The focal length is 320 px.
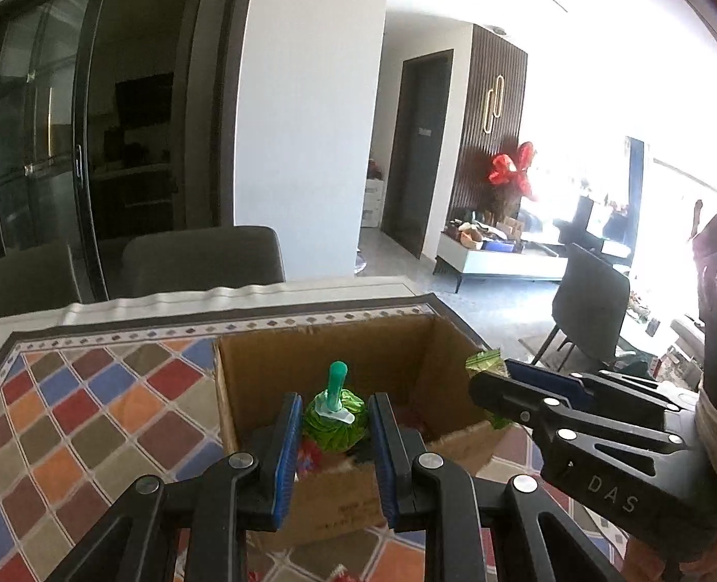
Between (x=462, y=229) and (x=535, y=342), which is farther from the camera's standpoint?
(x=462, y=229)

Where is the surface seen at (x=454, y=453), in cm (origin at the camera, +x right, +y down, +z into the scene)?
(7.3, 11.7, 20.2)

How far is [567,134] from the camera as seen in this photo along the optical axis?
2523 mm

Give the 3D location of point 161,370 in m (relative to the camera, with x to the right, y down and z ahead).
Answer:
(-0.291, 0.113, 0.392)

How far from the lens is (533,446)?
35.8 centimetres

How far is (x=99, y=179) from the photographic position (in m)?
2.241

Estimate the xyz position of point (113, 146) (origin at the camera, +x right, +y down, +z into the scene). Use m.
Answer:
(-2.468, -1.597, 2.284)

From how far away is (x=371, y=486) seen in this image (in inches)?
7.08

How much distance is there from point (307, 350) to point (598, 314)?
134.4cm

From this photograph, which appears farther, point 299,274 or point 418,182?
point 418,182

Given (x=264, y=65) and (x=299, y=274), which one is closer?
(x=264, y=65)

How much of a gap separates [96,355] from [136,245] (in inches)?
10.89

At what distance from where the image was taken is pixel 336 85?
1164 millimetres

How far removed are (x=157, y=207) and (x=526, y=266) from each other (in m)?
3.618

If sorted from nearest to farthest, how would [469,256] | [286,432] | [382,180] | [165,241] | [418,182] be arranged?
[286,432], [165,241], [469,256], [418,182], [382,180]

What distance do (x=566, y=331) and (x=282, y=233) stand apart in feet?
4.742

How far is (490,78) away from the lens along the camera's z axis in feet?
6.713

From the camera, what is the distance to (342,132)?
1280 millimetres

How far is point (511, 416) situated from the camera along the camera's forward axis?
12.3cm

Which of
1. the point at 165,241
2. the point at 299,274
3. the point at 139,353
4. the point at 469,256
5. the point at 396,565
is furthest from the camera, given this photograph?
the point at 469,256

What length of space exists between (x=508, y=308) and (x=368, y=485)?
2.570 meters

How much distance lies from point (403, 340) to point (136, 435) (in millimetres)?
343

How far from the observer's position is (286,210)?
4.463ft
